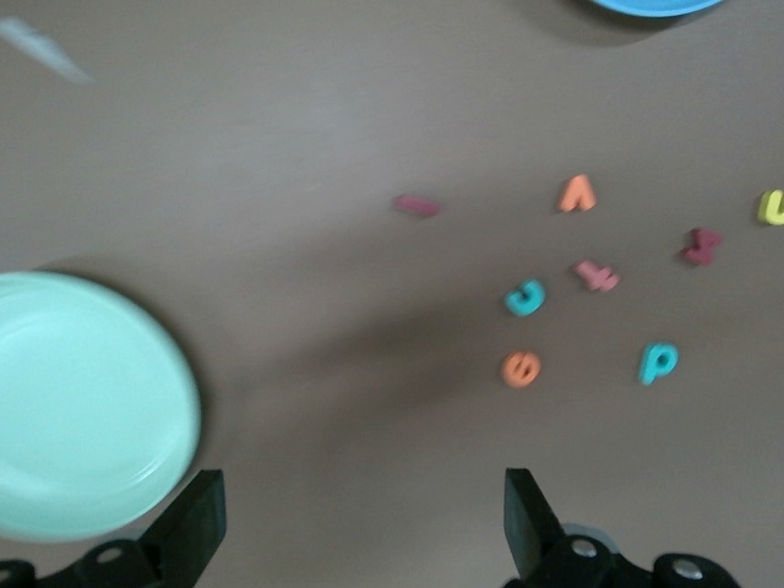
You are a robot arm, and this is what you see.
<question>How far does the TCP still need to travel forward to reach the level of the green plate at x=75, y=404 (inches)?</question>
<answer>6.9 in</answer>
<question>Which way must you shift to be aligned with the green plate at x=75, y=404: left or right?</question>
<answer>left</answer>
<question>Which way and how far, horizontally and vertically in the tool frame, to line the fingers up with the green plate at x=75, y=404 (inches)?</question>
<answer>8.8 in left, 1.2 in down</answer>
